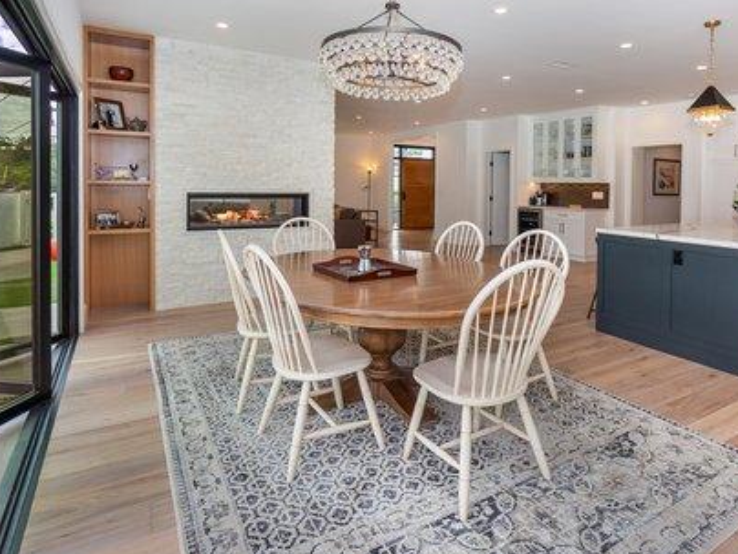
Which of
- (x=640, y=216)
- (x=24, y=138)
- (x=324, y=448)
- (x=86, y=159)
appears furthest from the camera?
(x=640, y=216)

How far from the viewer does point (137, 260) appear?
5665mm

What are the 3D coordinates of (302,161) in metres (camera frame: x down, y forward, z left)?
(-1.21, 5.89, 0.68)

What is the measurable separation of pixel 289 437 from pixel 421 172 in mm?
11266

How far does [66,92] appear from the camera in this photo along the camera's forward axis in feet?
13.8

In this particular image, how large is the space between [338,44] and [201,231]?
9.89 feet

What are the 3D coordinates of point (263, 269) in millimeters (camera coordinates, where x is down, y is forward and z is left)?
(-33, 2418, 436)

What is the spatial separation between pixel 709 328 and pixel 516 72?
373 cm

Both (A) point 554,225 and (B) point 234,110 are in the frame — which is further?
(A) point 554,225

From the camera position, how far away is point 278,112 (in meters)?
5.71

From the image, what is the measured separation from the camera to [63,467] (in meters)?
2.49

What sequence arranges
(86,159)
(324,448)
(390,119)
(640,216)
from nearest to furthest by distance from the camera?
(324,448) < (86,159) < (640,216) < (390,119)

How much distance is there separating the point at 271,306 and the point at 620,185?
7.52 meters

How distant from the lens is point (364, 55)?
298 cm

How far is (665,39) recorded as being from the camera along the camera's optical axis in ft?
14.7

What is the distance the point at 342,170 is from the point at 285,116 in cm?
730

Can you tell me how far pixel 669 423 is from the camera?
8.73 feet

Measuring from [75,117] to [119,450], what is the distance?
9.17ft

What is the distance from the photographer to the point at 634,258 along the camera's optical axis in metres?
4.00

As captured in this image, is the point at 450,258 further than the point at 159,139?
No

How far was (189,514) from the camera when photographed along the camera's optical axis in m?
2.10

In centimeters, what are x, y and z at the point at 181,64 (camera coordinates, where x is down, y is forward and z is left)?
(-194, 525, 169)

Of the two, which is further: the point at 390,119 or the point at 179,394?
the point at 390,119
